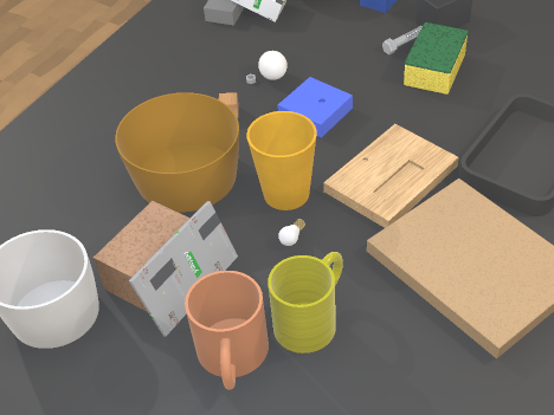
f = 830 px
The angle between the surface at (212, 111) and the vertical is 7°.
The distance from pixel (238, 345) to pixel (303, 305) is 3 inches.
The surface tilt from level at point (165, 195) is 81°.
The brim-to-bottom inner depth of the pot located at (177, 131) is 3 inches.
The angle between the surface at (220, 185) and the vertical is 10°.
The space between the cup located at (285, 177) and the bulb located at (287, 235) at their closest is 1 inch.
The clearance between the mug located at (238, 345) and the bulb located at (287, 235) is 4 inches.
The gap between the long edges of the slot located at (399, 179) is 1 inch.
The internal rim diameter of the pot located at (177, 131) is 6 inches.
